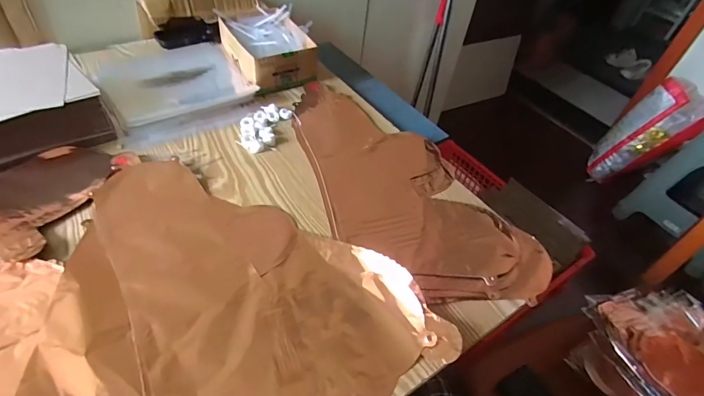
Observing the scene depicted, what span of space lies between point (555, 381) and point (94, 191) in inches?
31.42

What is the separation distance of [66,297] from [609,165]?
214.4 cm

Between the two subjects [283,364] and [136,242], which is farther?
[136,242]

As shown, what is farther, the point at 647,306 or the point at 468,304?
the point at 647,306

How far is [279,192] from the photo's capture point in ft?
1.703

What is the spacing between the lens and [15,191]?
0.477 metres

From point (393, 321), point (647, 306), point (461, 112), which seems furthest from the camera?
point (461, 112)

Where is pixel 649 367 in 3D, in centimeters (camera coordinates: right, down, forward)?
(49.4, 28.1, 65.0)

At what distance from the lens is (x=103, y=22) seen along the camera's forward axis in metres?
0.738

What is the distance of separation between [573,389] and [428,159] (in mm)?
482

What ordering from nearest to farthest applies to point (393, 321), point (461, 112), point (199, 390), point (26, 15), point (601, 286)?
point (199, 390) < point (393, 321) < point (26, 15) < point (601, 286) < point (461, 112)

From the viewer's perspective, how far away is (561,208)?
72.04 inches

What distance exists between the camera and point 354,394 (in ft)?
1.159

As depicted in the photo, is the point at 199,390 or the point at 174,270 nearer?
the point at 199,390

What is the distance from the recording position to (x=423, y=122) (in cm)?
70.8

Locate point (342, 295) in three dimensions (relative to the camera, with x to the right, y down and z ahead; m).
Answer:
(-0.011, 0.106, 0.419)

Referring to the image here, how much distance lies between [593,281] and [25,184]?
1919 mm

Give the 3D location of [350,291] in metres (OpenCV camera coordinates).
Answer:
(-0.002, 0.102, 0.421)

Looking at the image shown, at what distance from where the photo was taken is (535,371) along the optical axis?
71.7cm

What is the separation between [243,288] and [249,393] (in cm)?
10.7

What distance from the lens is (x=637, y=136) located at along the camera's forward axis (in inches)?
69.91

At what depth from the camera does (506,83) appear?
7.844 ft

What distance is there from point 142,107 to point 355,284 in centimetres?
46.3
